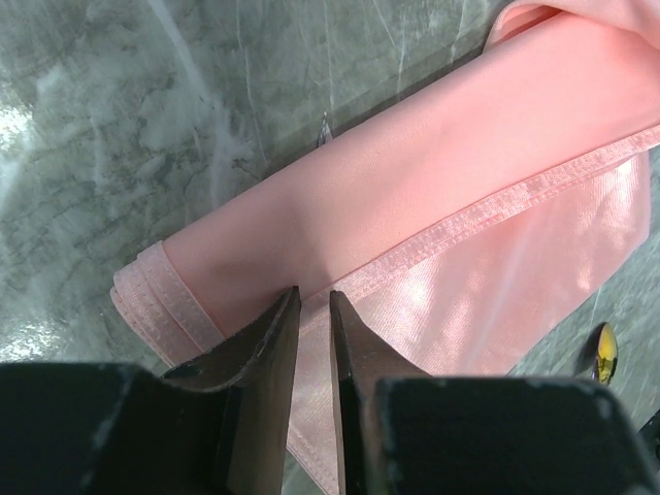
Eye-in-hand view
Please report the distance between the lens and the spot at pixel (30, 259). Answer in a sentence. Seen from the camera, the spot at pixel (30, 259) lies at a depth of 0.110 m.
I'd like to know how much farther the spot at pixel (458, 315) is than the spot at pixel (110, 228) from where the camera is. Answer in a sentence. Along the depth axis, the spot at pixel (458, 315) lies beyond the spot at pixel (110, 228) by 0.082 m.
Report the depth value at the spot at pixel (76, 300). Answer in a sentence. Seen from the camera, the spot at pixel (76, 300) lies at a depth of 0.119 m.
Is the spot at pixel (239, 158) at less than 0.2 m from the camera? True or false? true
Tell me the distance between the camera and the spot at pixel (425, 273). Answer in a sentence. The picture puts the spot at pixel (425, 273) at a depth of 0.180 m.
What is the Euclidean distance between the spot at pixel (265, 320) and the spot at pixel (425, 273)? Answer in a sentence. The 3D distance between the spot at pixel (265, 320) and the spot at pixel (425, 273) comes to 0.094 m.
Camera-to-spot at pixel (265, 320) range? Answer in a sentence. Measured from the camera, the spot at pixel (265, 320) is 0.109 m away.
